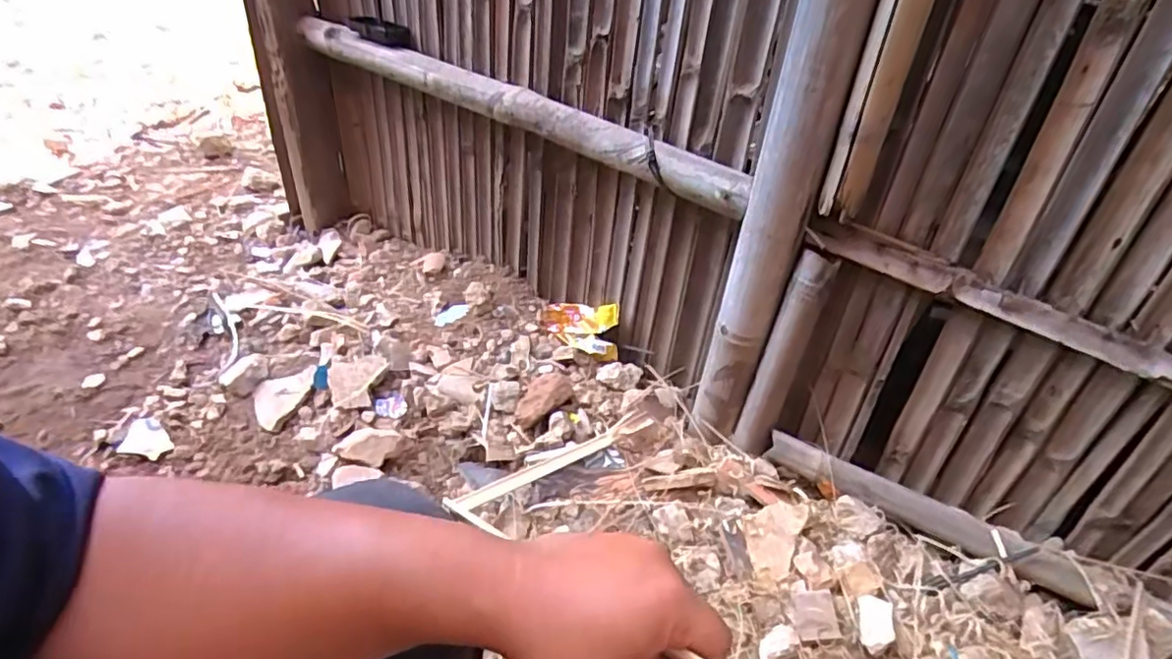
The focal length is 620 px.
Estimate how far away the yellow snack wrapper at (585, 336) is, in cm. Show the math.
Opposite edges: (541, 322), (618, 322)
Actual size: about 13.4 cm
Size in pixels = 618 - 541 = 77 px
Distance from the camera = focal length * actual size / size in pixels = 620 * 13.4 / 77 = 107.9 cm
